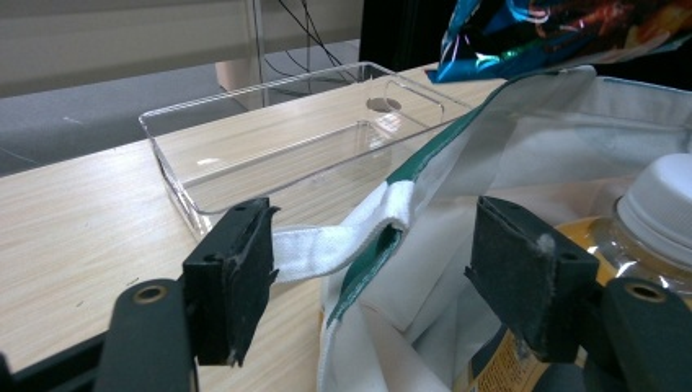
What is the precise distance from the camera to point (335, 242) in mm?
117

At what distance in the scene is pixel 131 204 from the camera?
31.6cm

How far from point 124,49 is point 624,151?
1.507 m

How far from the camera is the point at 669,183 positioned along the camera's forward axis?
0.090m

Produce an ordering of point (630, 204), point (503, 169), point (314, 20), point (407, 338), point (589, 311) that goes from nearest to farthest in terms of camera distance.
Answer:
point (589, 311) < point (630, 204) < point (407, 338) < point (503, 169) < point (314, 20)

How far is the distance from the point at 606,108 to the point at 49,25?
1490 millimetres

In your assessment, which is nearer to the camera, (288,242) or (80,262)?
(288,242)

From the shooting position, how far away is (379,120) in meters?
0.466

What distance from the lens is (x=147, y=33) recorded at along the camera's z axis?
128.6 centimetres

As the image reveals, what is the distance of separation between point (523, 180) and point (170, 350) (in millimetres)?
253

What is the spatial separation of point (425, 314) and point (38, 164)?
1.739 meters

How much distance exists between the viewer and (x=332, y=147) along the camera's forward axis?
0.409m

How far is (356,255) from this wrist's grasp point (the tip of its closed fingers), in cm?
1.5

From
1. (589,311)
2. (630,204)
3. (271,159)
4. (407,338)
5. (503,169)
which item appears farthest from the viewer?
(271,159)

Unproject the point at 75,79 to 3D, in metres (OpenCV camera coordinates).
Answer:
(-0.938, -0.404, 1.225)

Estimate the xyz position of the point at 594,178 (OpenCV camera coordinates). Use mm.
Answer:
(174, -11, 244)

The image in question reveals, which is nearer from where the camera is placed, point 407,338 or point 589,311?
point 589,311

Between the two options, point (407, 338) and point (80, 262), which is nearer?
point (407, 338)

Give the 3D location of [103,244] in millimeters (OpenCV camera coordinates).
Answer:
(-192, 39, 280)

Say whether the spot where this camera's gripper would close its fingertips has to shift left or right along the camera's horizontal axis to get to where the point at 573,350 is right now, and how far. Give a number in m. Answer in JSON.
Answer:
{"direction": "right", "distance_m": 0.035}

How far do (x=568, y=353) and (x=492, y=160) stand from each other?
0.193m

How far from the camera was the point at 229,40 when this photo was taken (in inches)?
58.31

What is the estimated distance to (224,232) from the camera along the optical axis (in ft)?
0.258

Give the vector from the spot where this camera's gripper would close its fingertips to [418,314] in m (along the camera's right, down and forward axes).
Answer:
(0.037, 0.071, 0.117)

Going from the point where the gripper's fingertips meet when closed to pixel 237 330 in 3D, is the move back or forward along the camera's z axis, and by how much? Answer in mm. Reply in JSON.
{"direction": "back", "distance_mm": 40}

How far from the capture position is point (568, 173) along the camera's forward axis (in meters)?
0.245

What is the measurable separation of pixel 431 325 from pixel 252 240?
184 mm
